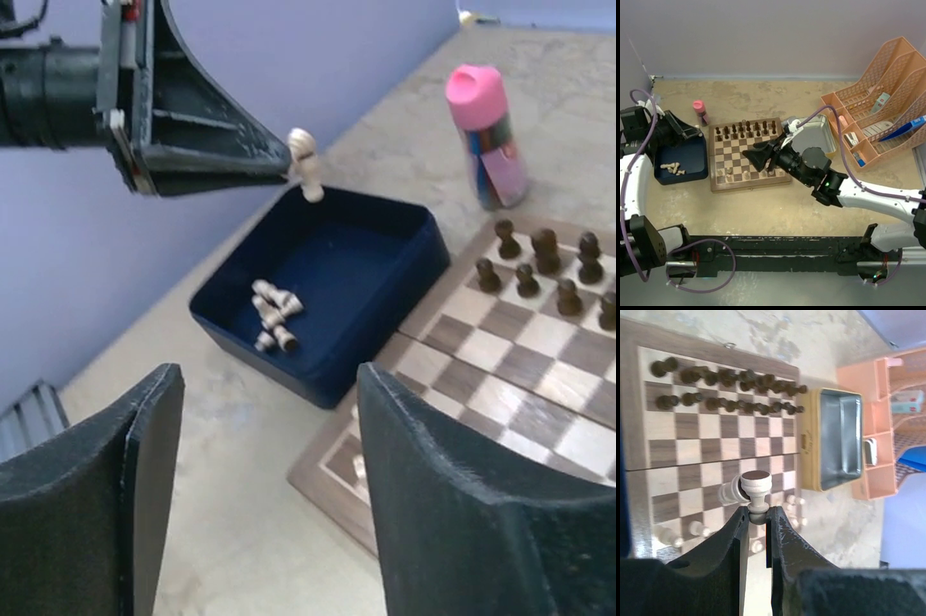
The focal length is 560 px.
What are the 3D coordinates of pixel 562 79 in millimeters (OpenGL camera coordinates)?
(263, 237, -593)

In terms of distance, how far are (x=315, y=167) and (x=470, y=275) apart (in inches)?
7.17

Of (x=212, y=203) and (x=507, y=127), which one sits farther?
(x=212, y=203)

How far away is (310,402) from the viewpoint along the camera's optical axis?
473mm

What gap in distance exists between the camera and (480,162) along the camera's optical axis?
47.7 centimetres

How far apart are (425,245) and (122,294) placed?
0.39 metres

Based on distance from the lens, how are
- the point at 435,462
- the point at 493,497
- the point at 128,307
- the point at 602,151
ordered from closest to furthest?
the point at 493,497 → the point at 435,462 → the point at 602,151 → the point at 128,307

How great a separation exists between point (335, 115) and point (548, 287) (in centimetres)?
42.5

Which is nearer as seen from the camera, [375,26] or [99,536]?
[99,536]

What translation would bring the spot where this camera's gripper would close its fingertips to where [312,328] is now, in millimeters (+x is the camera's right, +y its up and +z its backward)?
(14, -2, -375)

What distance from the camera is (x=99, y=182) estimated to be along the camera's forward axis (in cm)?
60.2

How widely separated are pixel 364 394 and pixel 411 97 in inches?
24.80

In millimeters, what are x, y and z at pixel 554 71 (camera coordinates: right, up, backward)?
(261, 251, -607)

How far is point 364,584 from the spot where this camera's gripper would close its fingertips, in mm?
273

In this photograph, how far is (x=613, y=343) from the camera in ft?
1.20

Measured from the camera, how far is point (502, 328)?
408 millimetres

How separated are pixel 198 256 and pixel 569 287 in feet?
1.51

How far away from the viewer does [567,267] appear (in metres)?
0.41

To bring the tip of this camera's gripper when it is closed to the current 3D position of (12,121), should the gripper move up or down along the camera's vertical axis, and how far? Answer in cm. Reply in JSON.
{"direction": "up", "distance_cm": 12.0}

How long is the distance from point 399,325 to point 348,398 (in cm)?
7.4

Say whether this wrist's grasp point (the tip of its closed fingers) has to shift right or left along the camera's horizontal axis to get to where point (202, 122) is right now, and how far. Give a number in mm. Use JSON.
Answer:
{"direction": "left", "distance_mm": 47}

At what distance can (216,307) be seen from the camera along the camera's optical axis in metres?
0.56

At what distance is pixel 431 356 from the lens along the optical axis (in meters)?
0.42

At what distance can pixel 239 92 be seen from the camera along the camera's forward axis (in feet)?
2.13

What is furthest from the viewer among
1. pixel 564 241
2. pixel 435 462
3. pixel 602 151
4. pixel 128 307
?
pixel 128 307

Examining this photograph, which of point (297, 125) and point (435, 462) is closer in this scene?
point (435, 462)

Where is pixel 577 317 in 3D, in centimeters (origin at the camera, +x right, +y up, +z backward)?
(18.2, -0.7, -38.7)
